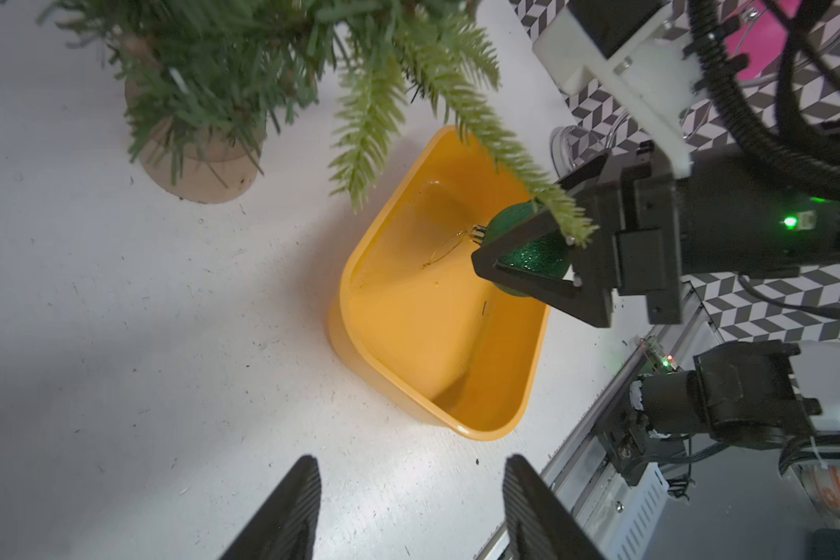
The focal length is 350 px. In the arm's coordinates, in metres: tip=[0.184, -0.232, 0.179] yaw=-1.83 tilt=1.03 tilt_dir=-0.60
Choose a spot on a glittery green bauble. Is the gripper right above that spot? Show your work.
Glittery green bauble: at (543, 256)
Going straight down, the gripper lands at: (260, 452)
Error right in the picture ≈ 0.115 m
Error up in the picture ≈ 0.095 m
Picture right, in the arm's axes = (cos(yaw), sin(yaw)) = (cos(-1.83), sin(-1.83)) = (-0.256, -0.967)
Picture up, in the arm's axes = (-sin(yaw), cos(yaw)) = (0.967, -0.256)
Move = error right · picture right + error up · picture up = 0.115 · (-0.256, -0.967) + 0.095 · (0.967, -0.256) = (0.062, -0.136) m
Goal = tip + move = (0.184, -0.232) + (0.062, -0.136) = (0.246, -0.368) m
Length of the move = √(0.062² + (-0.136)²) = 0.149 m
Lined up (within 0.02 m)? 0.149 ≥ 0.02, so no
